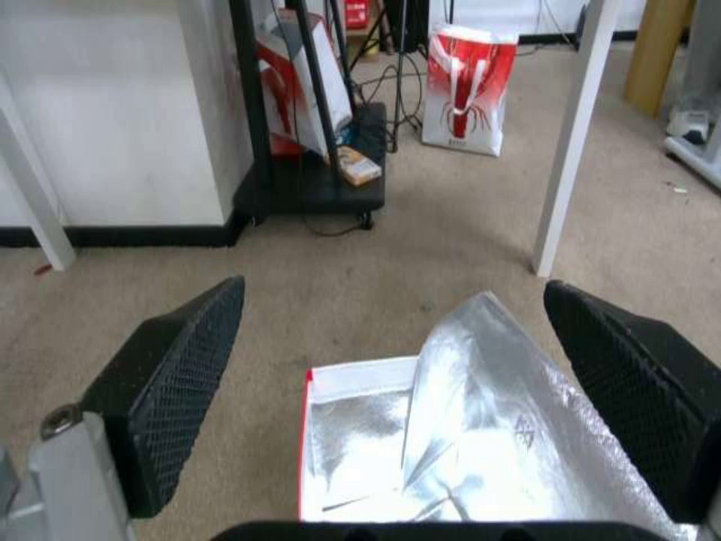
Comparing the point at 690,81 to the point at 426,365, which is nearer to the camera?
the point at 426,365

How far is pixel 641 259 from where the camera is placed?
887 millimetres

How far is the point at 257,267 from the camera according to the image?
0.920m

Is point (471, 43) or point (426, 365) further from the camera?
point (471, 43)

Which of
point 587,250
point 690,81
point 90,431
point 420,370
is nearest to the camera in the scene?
point 90,431

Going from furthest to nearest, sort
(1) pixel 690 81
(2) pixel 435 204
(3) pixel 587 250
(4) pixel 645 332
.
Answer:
(1) pixel 690 81
(2) pixel 435 204
(3) pixel 587 250
(4) pixel 645 332

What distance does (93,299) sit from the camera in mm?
858

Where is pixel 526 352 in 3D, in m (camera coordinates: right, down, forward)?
(0.142, 0.052, 0.315)

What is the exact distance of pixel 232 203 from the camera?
1.006m

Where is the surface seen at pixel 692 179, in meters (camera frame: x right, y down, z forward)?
(1.058, -0.223, 1.155)

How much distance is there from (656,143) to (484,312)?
1.465 m

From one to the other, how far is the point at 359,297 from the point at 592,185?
83.0cm

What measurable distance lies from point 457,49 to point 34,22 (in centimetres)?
113.1

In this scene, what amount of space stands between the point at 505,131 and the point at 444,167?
0.399 m

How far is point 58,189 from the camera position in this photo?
0.937 meters

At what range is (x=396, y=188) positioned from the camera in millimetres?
1174

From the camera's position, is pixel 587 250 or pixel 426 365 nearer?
pixel 426 365

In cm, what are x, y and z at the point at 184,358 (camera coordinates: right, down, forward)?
(-4.0, 1.5, 8.2)

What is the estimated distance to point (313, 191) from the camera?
1012 mm

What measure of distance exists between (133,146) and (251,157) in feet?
1.131

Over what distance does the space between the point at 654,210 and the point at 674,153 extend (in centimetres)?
37.8

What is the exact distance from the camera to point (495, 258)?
91.6 centimetres

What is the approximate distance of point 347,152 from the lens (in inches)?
43.68
